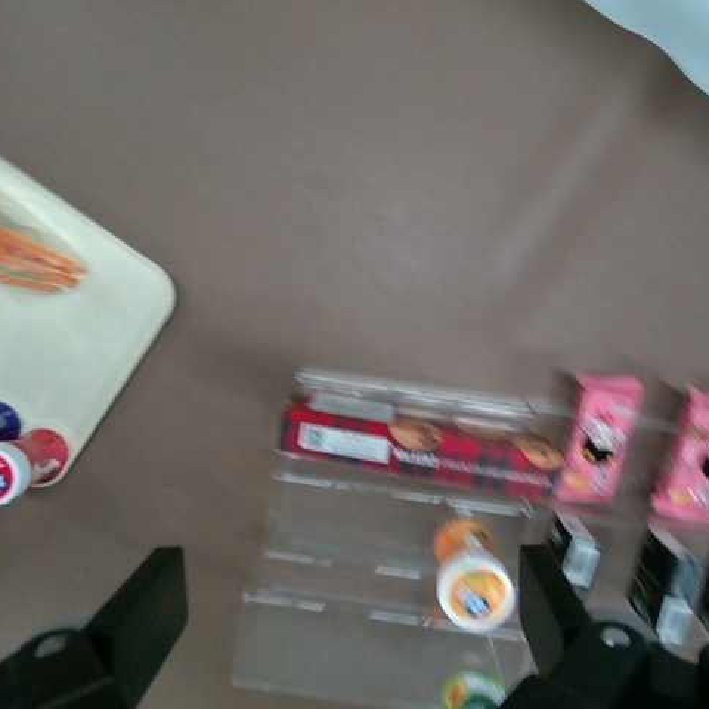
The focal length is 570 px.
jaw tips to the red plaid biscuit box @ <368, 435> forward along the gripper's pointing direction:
31.2 centimetres
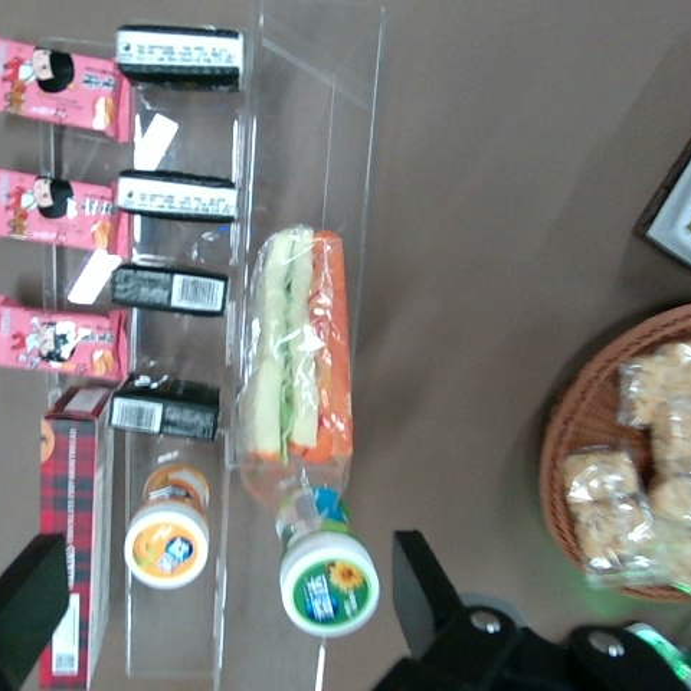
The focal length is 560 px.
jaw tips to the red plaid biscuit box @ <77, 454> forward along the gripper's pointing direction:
24.4 centimetres
